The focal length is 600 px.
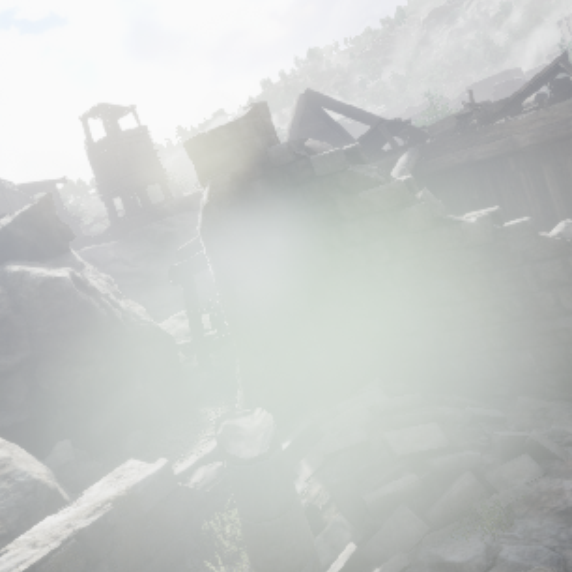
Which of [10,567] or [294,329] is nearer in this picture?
[10,567]

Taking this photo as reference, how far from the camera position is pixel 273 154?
10.3m

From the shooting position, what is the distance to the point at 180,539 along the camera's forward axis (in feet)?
26.4

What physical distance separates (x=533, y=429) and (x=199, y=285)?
24.6m

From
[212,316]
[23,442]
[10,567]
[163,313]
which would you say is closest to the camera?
[10,567]

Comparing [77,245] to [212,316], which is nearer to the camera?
[212,316]

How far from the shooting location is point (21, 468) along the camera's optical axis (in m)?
9.28

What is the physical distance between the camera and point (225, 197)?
1007 cm

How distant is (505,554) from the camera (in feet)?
21.8

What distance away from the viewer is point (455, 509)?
737cm

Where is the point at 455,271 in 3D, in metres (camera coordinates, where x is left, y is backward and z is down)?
(-2.51, -9.56, -0.28)

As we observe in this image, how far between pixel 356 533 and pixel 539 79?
12.0 metres

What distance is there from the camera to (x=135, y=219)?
34653 mm

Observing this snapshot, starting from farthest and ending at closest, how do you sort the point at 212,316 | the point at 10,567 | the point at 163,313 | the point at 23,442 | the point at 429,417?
the point at 163,313, the point at 212,316, the point at 23,442, the point at 429,417, the point at 10,567

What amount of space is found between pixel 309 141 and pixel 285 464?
6.17m

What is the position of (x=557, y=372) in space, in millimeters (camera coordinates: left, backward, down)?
(-3817, -9385, 1155)

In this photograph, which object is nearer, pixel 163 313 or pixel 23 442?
pixel 23 442

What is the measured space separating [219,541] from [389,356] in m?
4.19

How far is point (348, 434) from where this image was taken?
8696 mm

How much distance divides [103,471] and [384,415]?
672 centimetres

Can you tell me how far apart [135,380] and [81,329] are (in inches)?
77.2

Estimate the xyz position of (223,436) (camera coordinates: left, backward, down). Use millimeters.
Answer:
(603, -5623, 1322)

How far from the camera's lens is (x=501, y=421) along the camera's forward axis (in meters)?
8.80
